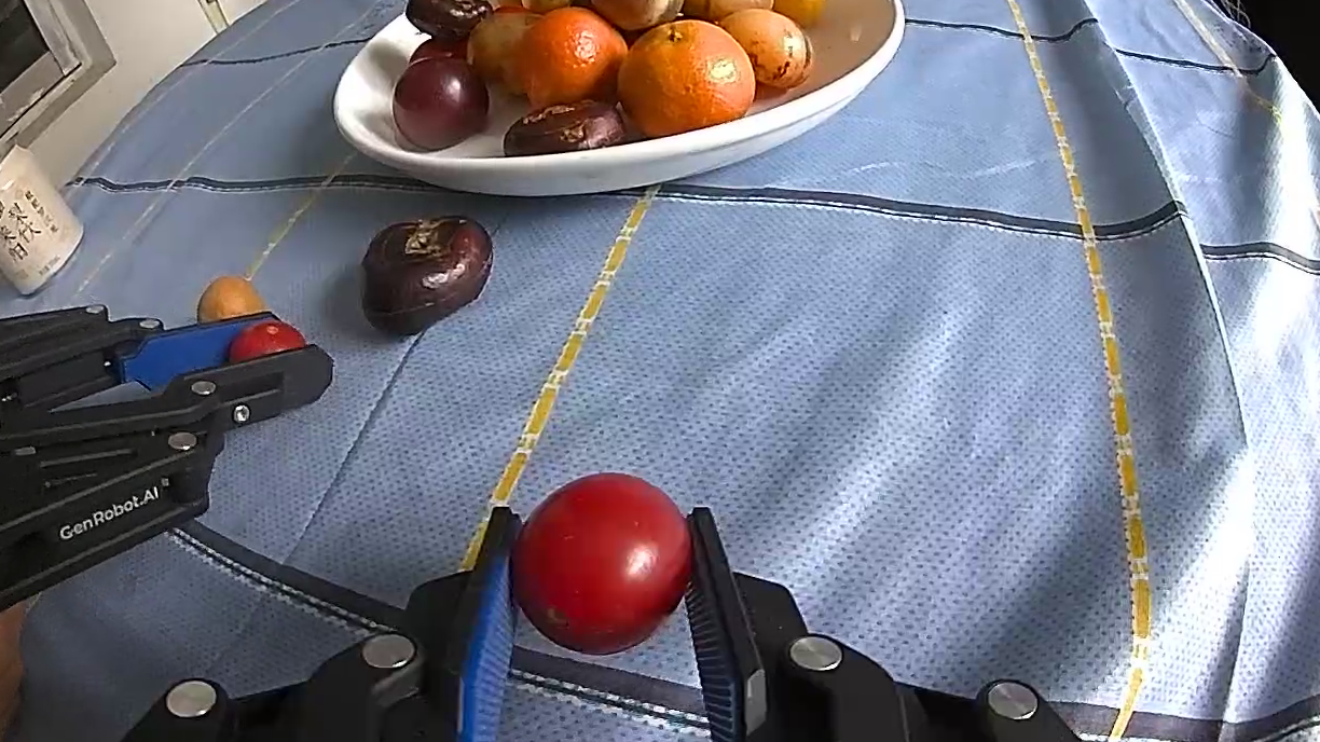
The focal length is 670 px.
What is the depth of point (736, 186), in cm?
22.7
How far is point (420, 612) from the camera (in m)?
0.09
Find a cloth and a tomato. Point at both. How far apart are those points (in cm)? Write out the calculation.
Cloth: at (1063, 367), depth ≈ 15.4 cm
Tomato: at (602, 551), depth ≈ 10.1 cm
Difference across the image ≈ 13.2 cm
Depth difference = 15.4 - 10.1 = 5.3 cm
Straight-line distance = √(difference across the image² + depth difference²) = √(13.2² + 5.3²) = 14.2 cm
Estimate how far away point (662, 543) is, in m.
0.10
